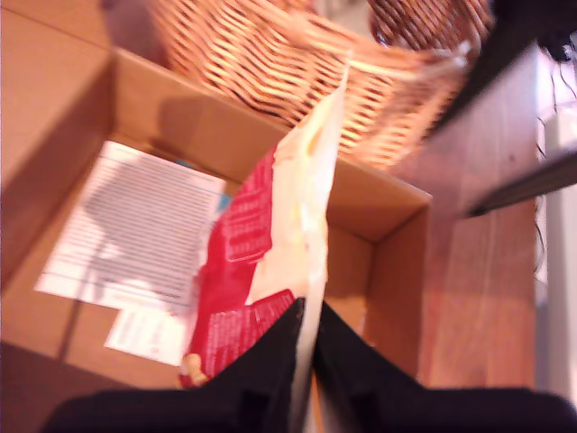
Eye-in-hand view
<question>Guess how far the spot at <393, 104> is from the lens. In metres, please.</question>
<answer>0.220</answer>
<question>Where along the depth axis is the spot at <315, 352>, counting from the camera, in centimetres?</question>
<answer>10.6</answer>
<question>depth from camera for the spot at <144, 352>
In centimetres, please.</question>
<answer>21.1</answer>
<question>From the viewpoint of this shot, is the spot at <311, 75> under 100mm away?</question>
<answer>Nope.</answer>
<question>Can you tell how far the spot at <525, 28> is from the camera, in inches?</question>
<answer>5.7</answer>
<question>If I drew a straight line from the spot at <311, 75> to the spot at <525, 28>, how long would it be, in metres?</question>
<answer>0.097</answer>
